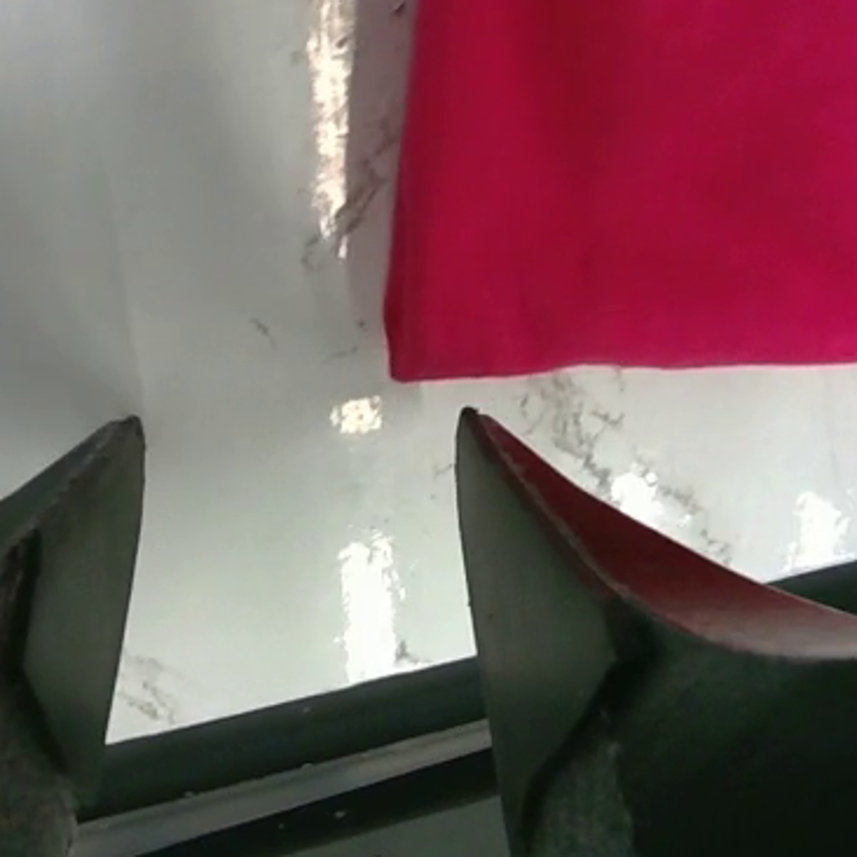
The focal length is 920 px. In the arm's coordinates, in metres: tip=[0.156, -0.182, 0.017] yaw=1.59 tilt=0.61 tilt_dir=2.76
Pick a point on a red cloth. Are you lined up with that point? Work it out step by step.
Red cloth: pixel (727, 90)
Going straight down, the gripper lands at: (281, 418)
Gap right in the image ≈ 0.072 m
Gap up in the image ≈ 0.055 m
Image right, in the arm's axes = (cos(yaw), sin(yaw)) = (cos(1.59), sin(1.59)) = (-0.019, 1.000)
Image up, in the arm's axes = (-sin(yaw), cos(yaw)) = (-1.000, -0.019)
Move = gap right × image right + gap up × image up = 0.072 × (-0.019, 1.000) + 0.055 × (-1.000, -0.019) = (-0.056, 0.071) m
Goal = tip + move = (0.156, -0.182) + (-0.056, 0.071) = (0.100, -0.111) m
Distance to move = √((-0.056)² + 0.071²) = 0.090 m
Lined up (within 0.02 m)? 0.090 ≥ 0.02, so no
